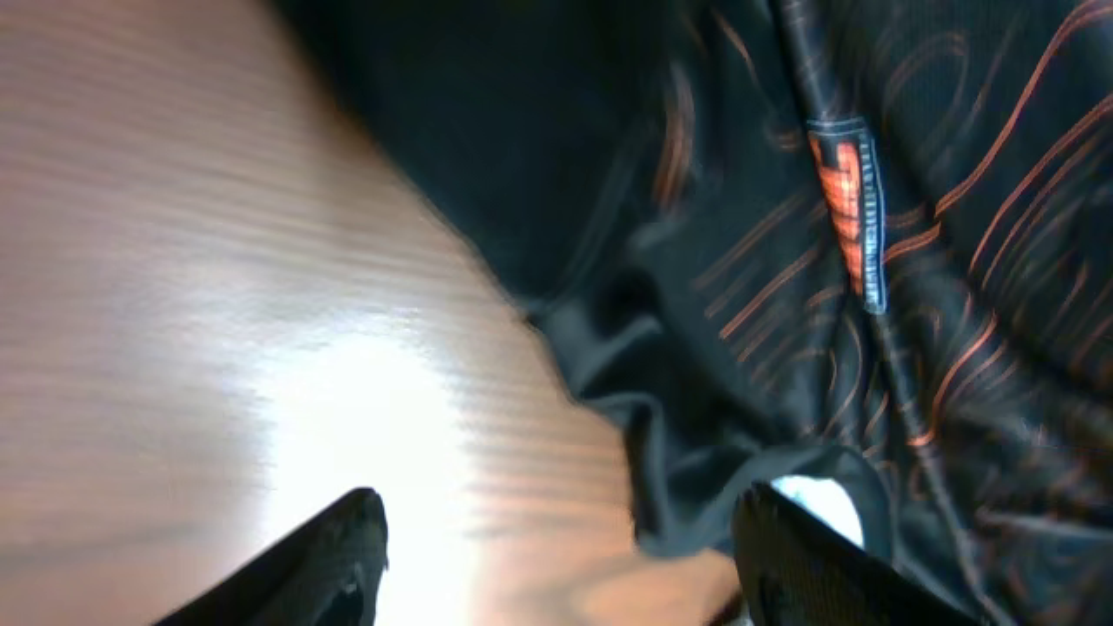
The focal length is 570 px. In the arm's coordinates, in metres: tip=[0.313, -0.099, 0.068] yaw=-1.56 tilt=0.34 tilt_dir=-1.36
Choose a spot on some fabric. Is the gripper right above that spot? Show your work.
Fabric: pixel (771, 190)
Where the gripper would land: (467, 330)
Offset right in the picture ~ 0.097 m
Offset up in the picture ~ 0.037 m
Picture right, in the arm's axes = (cos(yaw), sin(yaw)) = (cos(-1.56), sin(-1.56)) = (0.011, -1.000)
Picture up, in the arm's axes = (-sin(yaw), cos(yaw)) = (1.000, 0.011)
Move = offset right * picture right + offset up * picture up = 0.097 * (0.011, -1.000) + 0.037 * (1.000, 0.011) = (0.038, -0.097) m
Target = tip + move = (0.313, -0.099) + (0.038, -0.097) = (0.351, -0.196) m
Distance to move = sqrt(0.038**2 + (-0.097)**2) = 0.104 m
Lined up (within 0.02 m)? 0.104 >= 0.02, so no
